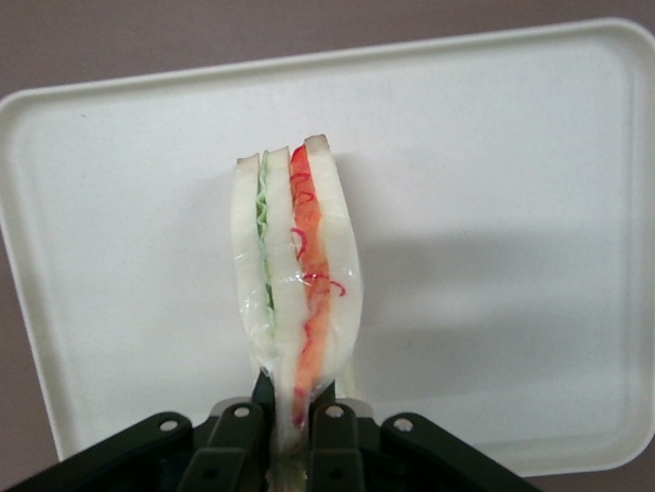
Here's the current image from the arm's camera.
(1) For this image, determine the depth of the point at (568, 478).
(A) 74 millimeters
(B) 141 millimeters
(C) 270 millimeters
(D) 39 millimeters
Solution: (C) 270 millimeters
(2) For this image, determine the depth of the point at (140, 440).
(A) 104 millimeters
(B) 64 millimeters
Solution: (A) 104 millimeters
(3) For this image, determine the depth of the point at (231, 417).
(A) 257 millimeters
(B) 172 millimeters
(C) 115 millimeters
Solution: (C) 115 millimeters
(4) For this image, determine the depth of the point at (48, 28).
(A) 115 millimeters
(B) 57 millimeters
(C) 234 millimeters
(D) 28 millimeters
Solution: (C) 234 millimeters
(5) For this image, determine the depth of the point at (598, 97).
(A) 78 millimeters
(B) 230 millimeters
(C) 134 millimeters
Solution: (B) 230 millimeters
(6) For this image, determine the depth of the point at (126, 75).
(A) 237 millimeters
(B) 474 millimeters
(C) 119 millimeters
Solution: (A) 237 millimeters
